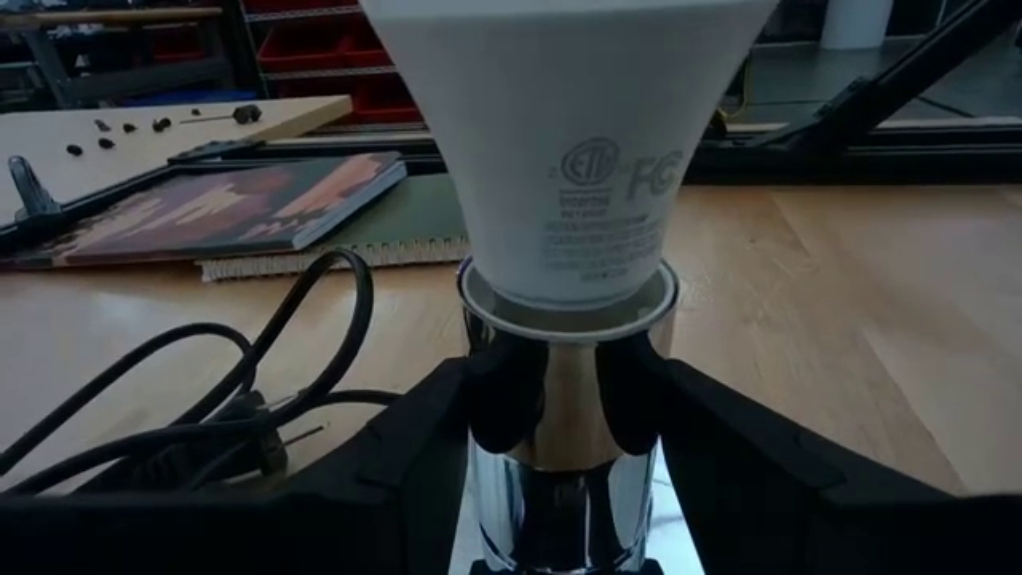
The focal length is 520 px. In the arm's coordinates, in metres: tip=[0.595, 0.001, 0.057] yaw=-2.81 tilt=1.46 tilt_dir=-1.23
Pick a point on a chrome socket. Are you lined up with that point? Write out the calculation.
Chrome socket: pixel (562, 432)
Going straight down, the gripper lands at: (565, 559)
Offset right in the picture ≈ -0.002 m
Offset up in the picture ≈ -0.017 m, after correcting for the viewing angle (in raw pixels, the point is above the landing spot)
Picture right, in the arm's axes = (cos(yaw), sin(yaw)) = (cos(-2.81), sin(-2.81)) = (-0.946, -0.326)
Picture up, in the arm's axes = (-sin(yaw), cos(yaw)) = (0.326, -0.946)
Move = offset right × picture right + offset up × picture up = -0.002 × (-0.946, -0.326) + (-0.017) × (0.326, -0.946) = (-0.004, 0.017) m
New position = tip + move = (0.595, 0.001) + (-0.004, 0.017) = (0.591, 0.018) m
Distance to move = √((-0.004)² + 0.017²) = 0.017 m
Lined up (within 0.02 m)? 0.017 < 0.02, so yes
